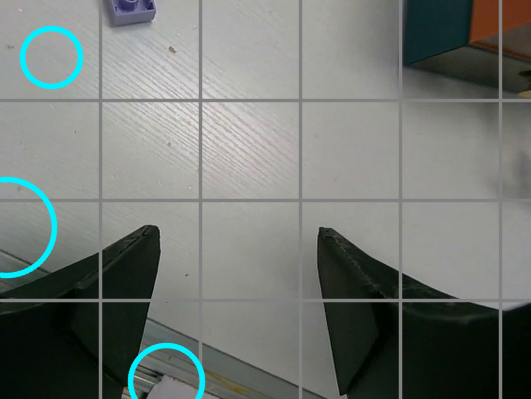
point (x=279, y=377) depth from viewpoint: 37.7 cm
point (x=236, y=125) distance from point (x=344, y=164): 12.3 cm
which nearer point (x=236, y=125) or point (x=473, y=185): point (x=236, y=125)
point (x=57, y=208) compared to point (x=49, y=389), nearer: point (x=49, y=389)
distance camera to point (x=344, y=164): 38.8 cm
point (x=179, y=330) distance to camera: 33.1 cm
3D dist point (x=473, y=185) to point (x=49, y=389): 49.9 cm
